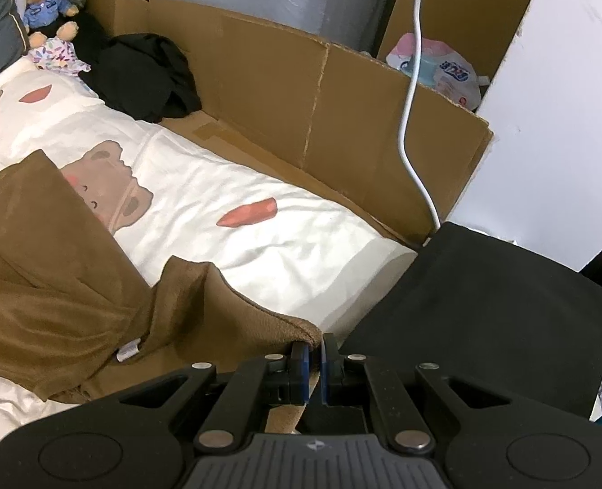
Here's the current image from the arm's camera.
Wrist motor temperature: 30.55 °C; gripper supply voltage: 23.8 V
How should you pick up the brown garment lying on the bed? Pinch a raised fold of the fabric gently and lift it slowly so it doesn't snag.
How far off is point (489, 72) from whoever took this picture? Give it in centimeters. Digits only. 53.1
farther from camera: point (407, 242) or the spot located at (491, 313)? point (407, 242)
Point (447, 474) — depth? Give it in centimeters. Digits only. 4.3
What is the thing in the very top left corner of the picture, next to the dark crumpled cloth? It is a soft toy dressed in blue.
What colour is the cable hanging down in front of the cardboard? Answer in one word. White
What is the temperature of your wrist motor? 30.55 °C
